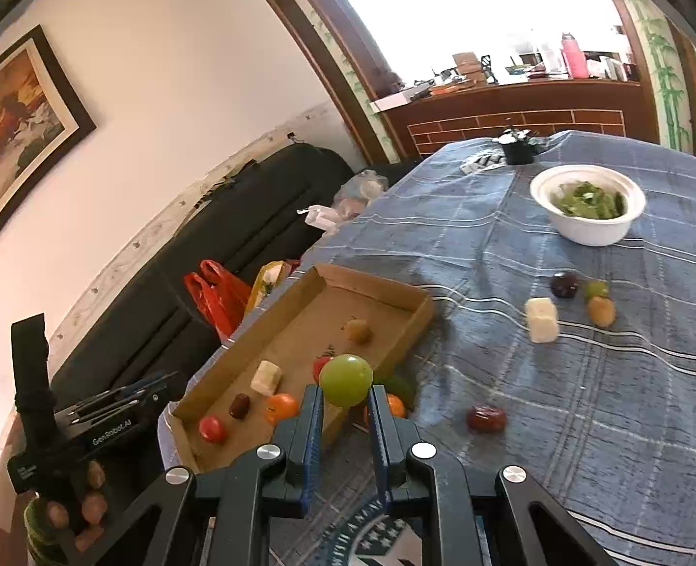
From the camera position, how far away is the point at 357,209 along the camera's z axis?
1152 millimetres

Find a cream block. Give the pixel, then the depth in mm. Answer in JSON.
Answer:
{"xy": [541, 319], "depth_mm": 212}

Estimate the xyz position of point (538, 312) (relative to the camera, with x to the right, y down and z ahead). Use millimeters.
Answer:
(160, 20, 218)

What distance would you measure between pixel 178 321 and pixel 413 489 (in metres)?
1.22

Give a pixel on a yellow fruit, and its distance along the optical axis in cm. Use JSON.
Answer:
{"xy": [600, 311], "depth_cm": 19.5}

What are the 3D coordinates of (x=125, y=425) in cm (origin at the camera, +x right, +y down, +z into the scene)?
(-14.5, 8.7, 14.0)

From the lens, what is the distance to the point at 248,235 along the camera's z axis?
123.3 cm

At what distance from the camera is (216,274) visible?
1053mm

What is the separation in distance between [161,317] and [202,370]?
795 millimetres

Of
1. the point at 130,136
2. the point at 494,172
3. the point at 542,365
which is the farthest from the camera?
the point at 130,136

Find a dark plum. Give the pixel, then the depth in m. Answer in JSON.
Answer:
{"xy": [563, 284], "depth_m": 0.235}

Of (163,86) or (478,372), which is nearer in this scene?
(478,372)

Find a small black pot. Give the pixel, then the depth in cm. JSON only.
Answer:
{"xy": [519, 150], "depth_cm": 45.1}

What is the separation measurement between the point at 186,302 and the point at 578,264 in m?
1.22

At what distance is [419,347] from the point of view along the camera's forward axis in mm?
279

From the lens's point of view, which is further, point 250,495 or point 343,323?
point 343,323

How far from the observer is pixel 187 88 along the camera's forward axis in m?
1.15

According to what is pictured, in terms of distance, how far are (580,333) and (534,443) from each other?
10.8 centimetres

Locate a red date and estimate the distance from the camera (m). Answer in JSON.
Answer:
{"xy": [486, 418], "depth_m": 0.187}

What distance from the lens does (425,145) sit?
131.3 centimetres

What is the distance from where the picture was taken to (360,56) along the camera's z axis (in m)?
1.20

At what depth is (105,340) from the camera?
938mm

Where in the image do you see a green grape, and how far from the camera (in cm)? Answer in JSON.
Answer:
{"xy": [345, 380], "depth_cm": 11.8}
